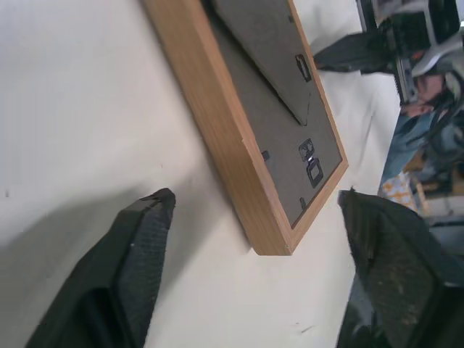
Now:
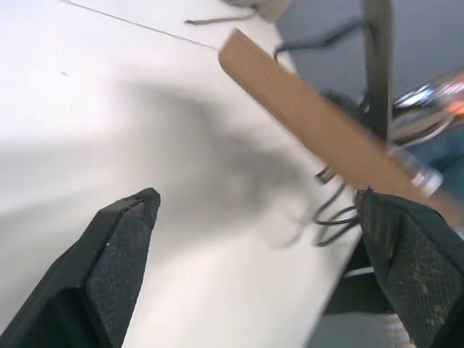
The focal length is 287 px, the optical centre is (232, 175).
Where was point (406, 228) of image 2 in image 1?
on the gripper
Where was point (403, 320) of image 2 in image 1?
on the gripper
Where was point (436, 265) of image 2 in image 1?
on the gripper
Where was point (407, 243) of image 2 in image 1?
on the gripper
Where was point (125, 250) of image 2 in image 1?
on the gripper
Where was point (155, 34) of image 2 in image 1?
out of view
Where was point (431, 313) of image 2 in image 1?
on the gripper
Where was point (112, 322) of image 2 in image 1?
on the gripper
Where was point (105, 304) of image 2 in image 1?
on the gripper
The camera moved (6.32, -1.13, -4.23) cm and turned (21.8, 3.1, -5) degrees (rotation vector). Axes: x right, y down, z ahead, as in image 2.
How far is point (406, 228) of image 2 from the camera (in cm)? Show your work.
Match in image 1: it moves with the camera, so can't triangulate
Estimated depth ≈ 7.2 cm
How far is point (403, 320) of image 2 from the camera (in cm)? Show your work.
Match in image 1: it moves with the camera, so can't triangulate
Estimated depth ≈ 7.3 cm
